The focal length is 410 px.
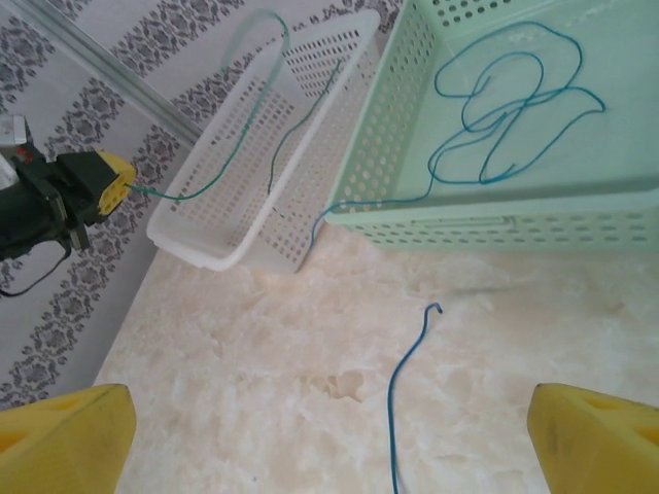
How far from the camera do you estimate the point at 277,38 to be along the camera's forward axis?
61.9cm

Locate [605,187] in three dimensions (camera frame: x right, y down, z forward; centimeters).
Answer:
(21.1, -4.9, 30.6)

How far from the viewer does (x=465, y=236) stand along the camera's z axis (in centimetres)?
32.8

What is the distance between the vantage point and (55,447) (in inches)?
2.74

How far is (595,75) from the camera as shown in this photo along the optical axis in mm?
358

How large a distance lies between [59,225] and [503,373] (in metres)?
0.40

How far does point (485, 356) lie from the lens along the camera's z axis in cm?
30.5

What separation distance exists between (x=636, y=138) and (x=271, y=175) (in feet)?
1.35

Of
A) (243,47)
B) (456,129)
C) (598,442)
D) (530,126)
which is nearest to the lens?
(598,442)

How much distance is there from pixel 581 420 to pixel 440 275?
0.957 feet

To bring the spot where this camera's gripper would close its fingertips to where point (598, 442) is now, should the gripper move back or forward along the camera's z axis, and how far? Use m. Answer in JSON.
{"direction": "back", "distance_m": 0.022}

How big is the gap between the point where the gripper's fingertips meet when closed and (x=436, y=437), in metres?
0.24

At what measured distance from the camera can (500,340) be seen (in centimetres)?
30.3

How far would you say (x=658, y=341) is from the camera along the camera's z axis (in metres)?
0.25

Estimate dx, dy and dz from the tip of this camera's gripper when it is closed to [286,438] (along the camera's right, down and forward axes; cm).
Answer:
(-4.1, 14.1, 28.6)

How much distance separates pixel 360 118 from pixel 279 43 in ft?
0.86

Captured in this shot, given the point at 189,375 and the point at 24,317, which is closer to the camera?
the point at 189,375

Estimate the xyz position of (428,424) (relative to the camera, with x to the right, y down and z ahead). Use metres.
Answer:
(0.075, 0.132, 0.306)

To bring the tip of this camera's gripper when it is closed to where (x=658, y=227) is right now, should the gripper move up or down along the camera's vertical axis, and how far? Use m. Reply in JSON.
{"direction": "up", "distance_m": 0.050}

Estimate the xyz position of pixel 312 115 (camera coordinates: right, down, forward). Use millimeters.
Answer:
(-27, -211, 630)

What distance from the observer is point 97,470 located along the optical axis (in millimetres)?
81

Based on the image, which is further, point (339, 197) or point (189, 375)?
point (189, 375)

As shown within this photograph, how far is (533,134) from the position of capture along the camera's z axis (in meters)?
0.37

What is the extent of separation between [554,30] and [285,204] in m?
0.33

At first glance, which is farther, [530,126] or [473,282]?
[530,126]

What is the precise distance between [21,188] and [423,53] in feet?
1.46

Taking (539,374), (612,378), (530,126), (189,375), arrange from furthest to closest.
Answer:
(189,375) → (530,126) → (539,374) → (612,378)
